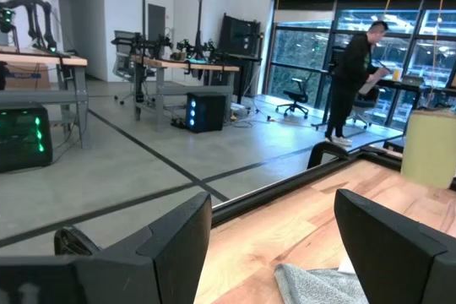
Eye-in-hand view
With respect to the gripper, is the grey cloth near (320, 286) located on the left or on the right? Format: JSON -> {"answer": "right"}
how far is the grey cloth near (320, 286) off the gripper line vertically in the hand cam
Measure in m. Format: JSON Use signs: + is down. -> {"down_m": 0.171}
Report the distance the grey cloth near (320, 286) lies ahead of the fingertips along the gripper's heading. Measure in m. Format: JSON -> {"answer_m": 0.124}
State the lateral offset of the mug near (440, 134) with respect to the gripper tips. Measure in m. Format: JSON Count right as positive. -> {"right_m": 0.301}
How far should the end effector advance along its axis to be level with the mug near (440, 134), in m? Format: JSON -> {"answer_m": 0.327}
